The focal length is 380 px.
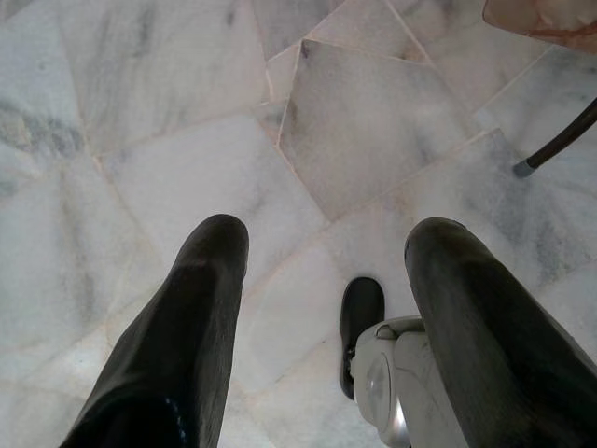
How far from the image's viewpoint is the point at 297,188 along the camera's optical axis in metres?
0.657

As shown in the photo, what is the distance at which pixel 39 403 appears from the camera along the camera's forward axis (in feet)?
2.148

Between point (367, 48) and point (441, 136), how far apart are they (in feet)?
0.675

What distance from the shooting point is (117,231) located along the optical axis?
0.674 meters

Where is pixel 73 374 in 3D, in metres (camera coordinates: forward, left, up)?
(0.654, 0.396, -0.264)

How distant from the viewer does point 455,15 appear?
0.667 metres

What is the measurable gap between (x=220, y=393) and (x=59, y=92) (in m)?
0.827

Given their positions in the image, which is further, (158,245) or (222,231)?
(158,245)

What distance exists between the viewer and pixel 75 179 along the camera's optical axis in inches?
27.27

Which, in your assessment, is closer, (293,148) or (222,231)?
(222,231)

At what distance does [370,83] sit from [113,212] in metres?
0.513

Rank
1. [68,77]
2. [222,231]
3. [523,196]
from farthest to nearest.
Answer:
1. [68,77]
2. [523,196]
3. [222,231]

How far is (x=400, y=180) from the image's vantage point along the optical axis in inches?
25.41

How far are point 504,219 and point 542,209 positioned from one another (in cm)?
6.5

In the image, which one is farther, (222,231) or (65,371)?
(65,371)

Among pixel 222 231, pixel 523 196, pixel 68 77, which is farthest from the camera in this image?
pixel 68 77

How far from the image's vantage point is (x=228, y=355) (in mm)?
88

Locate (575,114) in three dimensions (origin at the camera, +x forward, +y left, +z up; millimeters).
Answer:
(638, -465, 184)

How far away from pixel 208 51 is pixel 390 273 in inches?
20.35

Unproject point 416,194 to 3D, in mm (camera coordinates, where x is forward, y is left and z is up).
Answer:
(641, -195, 48)

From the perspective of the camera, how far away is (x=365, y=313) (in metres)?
0.584

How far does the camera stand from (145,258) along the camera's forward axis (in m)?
0.664

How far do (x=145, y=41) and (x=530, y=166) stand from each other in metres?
0.715
